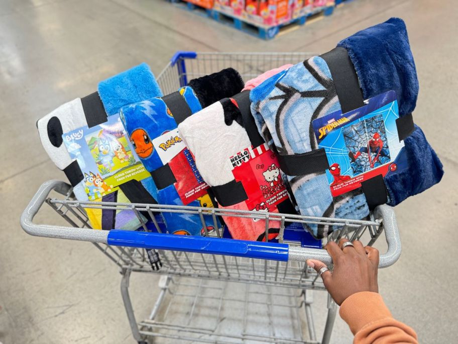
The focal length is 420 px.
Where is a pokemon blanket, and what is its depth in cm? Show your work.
Pixel: (172, 148)
Endpoints: (172, 233), (181, 88)
Apparent size = √((181 - 172)² + (233 - 88)²) = 145 px
Actual size ≈ 28.2 cm
Depth = focal length × actual size / apparent size = 420 × 28.2 / 145 = 81.7 cm
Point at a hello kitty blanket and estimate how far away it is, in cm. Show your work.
Pixel: (235, 168)
Endpoints: (203, 109), (273, 238)
Apparent size = √((273 - 203)² + (238 - 109)²) = 147 px
Actual size ≈ 27.4 cm
Depth = focal length × actual size / apparent size = 420 × 27.4 / 147 = 78.3 cm
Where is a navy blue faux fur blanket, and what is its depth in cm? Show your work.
Pixel: (401, 77)
Endpoints: (375, 25), (420, 191)
Apparent size = √((420 - 375)² + (191 - 25)²) = 172 px
Actual size ≈ 30.8 cm
Depth = focal length × actual size / apparent size = 420 × 30.8 / 172 = 75.2 cm
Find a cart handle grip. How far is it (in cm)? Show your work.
Pixel: (195, 241)
Endpoints: (20, 223), (400, 253)
Apparent size = √((400 - 20)² + (253 - 223)²) = 381 px
Actual size ≈ 65.8 cm
Depth = focal length × actual size / apparent size = 420 × 65.8 / 381 = 72.5 cm
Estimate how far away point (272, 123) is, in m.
0.747
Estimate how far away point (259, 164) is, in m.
0.811
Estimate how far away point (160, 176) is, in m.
0.821
